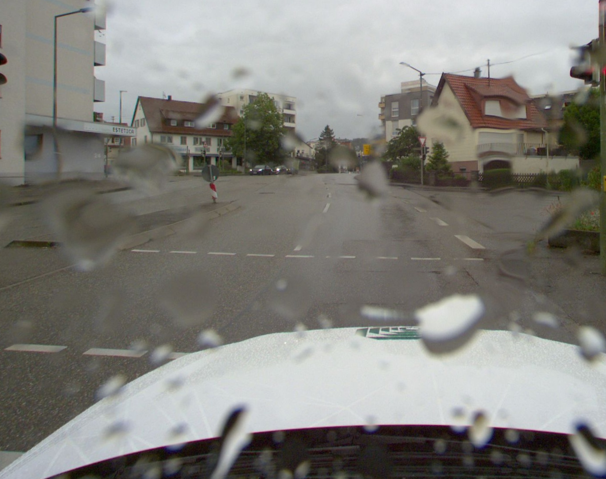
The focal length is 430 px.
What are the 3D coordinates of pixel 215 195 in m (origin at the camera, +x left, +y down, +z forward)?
(2.84, -1.54, 15.47)

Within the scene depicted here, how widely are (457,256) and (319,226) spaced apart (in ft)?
14.5

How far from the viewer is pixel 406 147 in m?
40.5

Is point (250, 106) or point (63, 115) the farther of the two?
point (250, 106)

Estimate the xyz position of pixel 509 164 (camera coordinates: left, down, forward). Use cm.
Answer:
(-1432, -495, 2721)

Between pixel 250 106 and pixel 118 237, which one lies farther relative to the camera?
pixel 250 106

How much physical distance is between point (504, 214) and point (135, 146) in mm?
75923

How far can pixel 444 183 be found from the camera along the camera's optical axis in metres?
29.0

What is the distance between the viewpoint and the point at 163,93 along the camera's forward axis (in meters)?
78.0

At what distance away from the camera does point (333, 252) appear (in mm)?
7783

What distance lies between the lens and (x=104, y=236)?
9111 mm

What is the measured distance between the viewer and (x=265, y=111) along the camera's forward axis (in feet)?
249

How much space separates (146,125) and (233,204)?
65250 millimetres

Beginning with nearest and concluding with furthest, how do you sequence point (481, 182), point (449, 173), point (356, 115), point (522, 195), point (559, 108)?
point (522, 195) < point (481, 182) < point (449, 173) < point (559, 108) < point (356, 115)

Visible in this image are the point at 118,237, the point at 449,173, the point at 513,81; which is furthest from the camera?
the point at 513,81

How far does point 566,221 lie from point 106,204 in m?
15.9

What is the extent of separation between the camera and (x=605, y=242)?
5.69m

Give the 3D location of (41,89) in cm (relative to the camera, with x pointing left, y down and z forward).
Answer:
(1652, -975, 3020)

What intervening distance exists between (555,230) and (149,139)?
7407cm

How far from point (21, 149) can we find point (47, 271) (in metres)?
24.8

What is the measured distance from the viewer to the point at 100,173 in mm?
35034

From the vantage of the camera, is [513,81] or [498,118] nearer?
[498,118]

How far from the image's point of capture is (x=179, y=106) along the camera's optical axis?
7905cm
